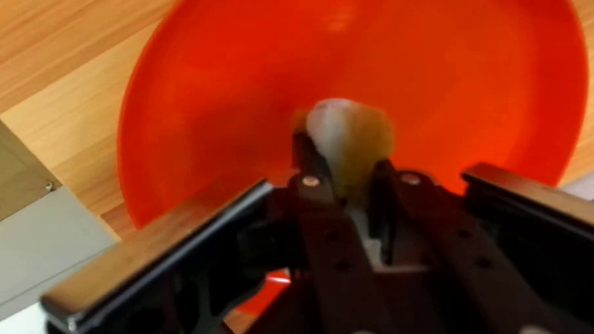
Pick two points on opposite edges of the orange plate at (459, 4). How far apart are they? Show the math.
Real span ≈ 15.9 cm
Edges: (131, 77), (582, 32)
Apparent span = sqrt((582 - 131)^2 + (77 - 32)^2) = 453 px
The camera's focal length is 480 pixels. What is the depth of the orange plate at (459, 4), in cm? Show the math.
Distance from the camera = focal length * real span / apparent span = 480 * 15.9 / 453 = 16.8 cm
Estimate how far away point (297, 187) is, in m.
0.124
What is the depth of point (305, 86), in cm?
19.0
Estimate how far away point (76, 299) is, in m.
0.085
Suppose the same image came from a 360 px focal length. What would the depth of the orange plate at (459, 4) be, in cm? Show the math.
Distance from the camera = focal length * real span / apparent span = 360 * 15.9 / 453 = 12.6 cm
